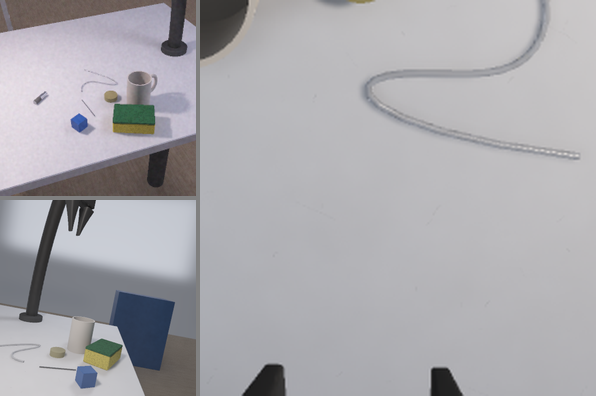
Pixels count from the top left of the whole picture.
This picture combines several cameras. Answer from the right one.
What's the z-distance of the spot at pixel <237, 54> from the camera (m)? 0.430 m.
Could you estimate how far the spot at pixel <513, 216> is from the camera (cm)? 48.7 cm.
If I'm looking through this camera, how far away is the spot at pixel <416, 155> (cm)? 46.4 cm.
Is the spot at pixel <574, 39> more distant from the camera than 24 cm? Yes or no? Yes.
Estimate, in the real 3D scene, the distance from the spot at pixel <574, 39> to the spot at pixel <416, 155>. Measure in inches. 4.4 in.
